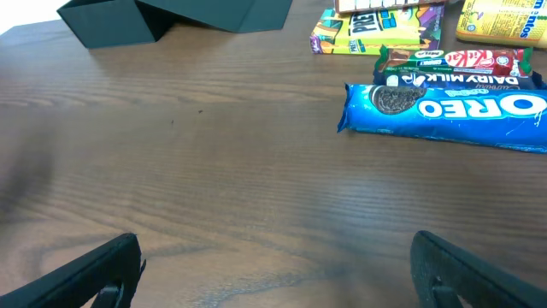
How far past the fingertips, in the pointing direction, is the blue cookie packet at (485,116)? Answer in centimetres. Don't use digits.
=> Fourteen centimetres.
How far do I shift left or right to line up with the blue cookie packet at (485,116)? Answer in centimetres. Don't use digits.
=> Right seventeen centimetres.
